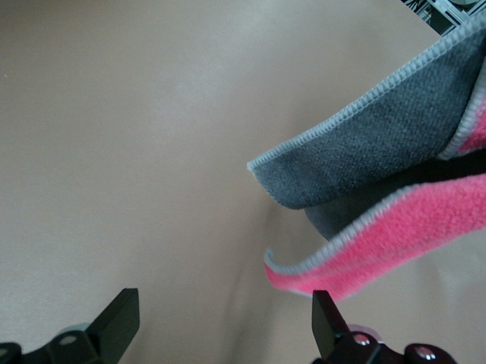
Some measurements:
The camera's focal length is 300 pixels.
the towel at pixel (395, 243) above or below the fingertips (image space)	Above.
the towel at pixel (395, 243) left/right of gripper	Right.
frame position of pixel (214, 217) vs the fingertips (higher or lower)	Higher.
